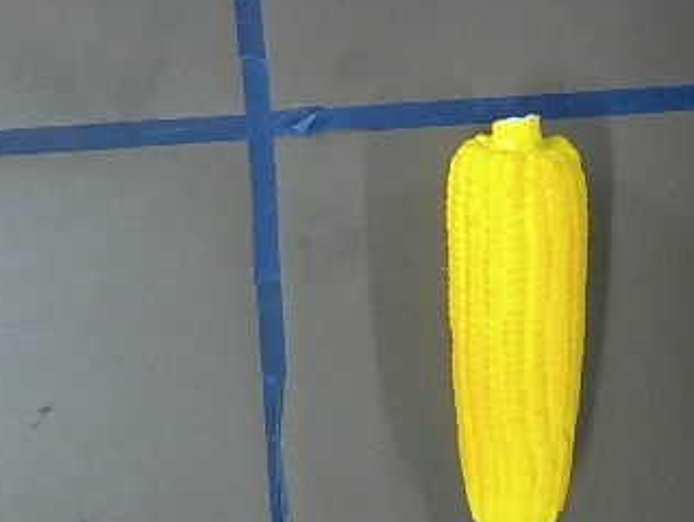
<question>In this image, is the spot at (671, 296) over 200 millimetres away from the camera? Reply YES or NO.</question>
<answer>YES</answer>
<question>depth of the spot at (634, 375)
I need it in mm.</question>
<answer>414 millimetres</answer>
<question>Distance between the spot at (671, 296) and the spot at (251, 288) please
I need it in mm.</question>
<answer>167 millimetres</answer>
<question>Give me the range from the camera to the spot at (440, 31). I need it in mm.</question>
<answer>374 millimetres</answer>
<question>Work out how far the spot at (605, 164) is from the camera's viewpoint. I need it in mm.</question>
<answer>390 millimetres</answer>
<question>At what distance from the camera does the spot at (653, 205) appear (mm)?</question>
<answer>395 millimetres</answer>
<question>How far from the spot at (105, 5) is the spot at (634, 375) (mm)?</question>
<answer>254 millimetres</answer>
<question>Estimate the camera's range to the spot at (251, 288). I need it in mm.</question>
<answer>399 millimetres</answer>
